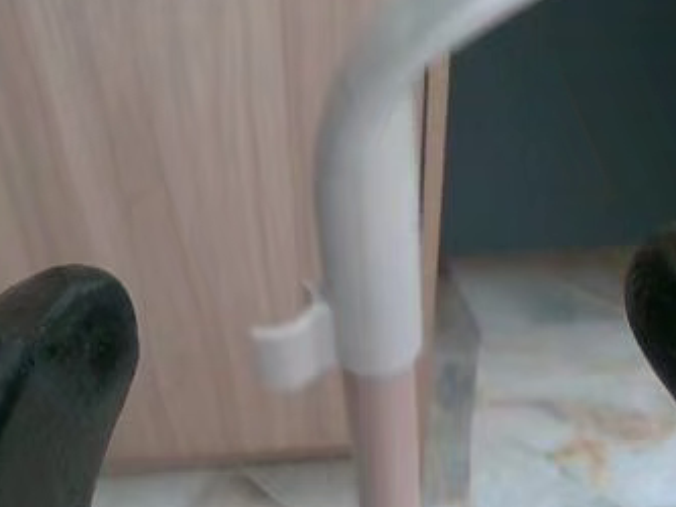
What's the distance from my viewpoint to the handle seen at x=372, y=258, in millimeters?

The camera is 171 mm from the handle seen at x=372, y=258.

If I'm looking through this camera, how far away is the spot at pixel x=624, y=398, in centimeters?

104 cm or so.

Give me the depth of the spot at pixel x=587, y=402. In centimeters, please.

Approximately 104 cm.

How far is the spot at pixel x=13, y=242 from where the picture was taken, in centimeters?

I'd say 69 cm.

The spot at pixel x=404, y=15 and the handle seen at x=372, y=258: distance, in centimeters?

They're about 5 cm apart.

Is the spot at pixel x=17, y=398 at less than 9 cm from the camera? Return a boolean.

True

